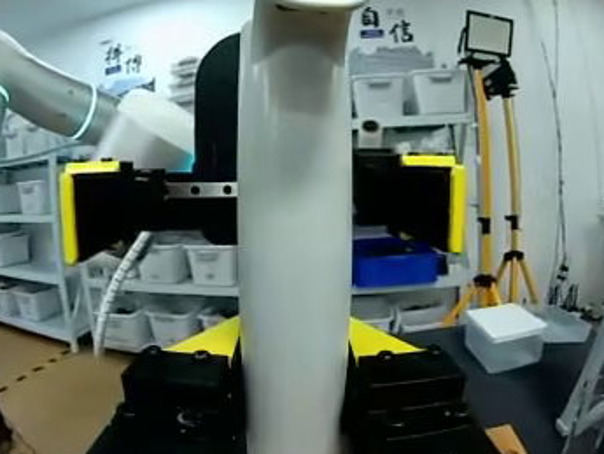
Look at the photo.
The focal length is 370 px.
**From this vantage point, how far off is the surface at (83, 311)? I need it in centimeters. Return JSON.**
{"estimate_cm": 238}

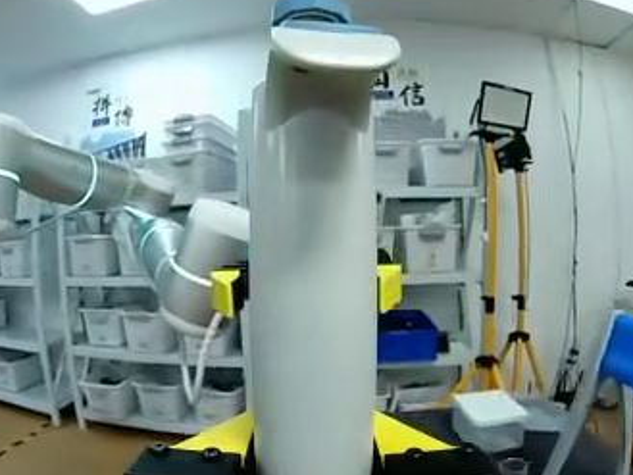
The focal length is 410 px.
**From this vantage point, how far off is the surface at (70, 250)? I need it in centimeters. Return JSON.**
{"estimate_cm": 214}

